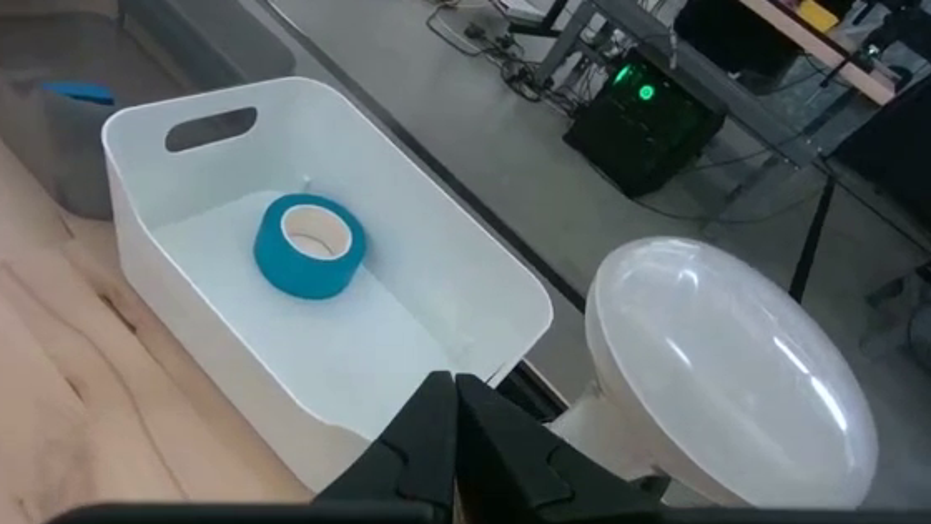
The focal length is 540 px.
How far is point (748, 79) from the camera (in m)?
2.382
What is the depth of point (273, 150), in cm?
32.7
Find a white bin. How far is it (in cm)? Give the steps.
Location: (320, 365)
Edges: (190, 351), (407, 160)
Size in the image = √((407 - 190)² + (351 - 160)²) = 289 px
Real size ≈ 15.0 cm
Distance from the camera = focal length × real size / size in the image = 540 × 15.0 / 289 = 28.0 cm
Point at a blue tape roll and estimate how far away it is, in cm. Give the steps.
Location: (311, 233)
Edges: (259, 226), (358, 266)
Size in the image = √((358 - 259)² + (266 - 226)²) = 107 px
Real size ≈ 6.0 cm
Distance from the camera = focal length × real size / size in the image = 540 × 6.0 / 107 = 30.3 cm
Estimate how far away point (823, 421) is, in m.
0.147
